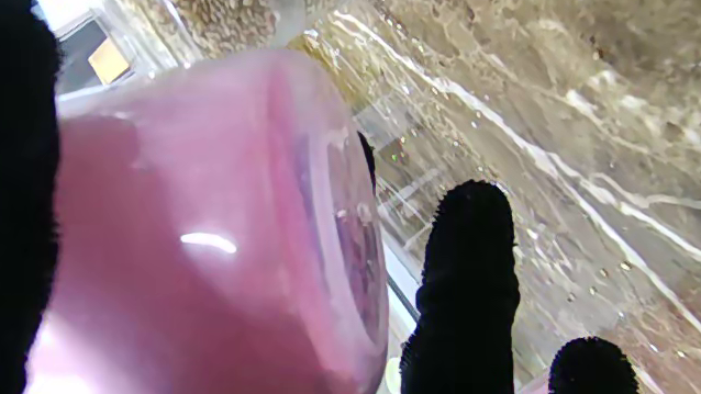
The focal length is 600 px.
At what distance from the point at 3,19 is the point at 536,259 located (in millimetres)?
237

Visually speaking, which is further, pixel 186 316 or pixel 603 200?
pixel 603 200

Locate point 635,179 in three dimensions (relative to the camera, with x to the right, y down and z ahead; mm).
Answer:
(71, -4, 166)

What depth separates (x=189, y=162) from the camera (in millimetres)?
84

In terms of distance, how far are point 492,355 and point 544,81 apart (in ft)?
0.269

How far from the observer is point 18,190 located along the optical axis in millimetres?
59

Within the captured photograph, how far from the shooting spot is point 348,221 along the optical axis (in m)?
0.103

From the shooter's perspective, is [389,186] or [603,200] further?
[389,186]

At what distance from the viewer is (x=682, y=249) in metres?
0.168

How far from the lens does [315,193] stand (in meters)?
0.092

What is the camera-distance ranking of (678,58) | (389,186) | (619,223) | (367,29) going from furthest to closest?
1. (389,186)
2. (367,29)
3. (619,223)
4. (678,58)

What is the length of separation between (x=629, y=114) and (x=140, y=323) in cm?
12.1

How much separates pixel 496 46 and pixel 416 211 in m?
0.212

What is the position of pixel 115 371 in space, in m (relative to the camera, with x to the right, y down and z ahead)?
(-0.036, 0.027, 0.088)

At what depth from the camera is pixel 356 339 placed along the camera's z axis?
96 millimetres

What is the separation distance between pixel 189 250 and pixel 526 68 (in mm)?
126

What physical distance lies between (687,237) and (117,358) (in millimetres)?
140

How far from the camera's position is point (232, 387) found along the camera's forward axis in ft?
0.294

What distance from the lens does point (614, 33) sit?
0.454ft

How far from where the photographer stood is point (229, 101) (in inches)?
3.42

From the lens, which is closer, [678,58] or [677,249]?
[678,58]

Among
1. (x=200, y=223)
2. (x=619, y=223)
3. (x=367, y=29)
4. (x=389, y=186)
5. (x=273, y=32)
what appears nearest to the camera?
(x=200, y=223)

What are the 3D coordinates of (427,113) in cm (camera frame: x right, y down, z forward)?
(3.2, -3.6, 27.0)
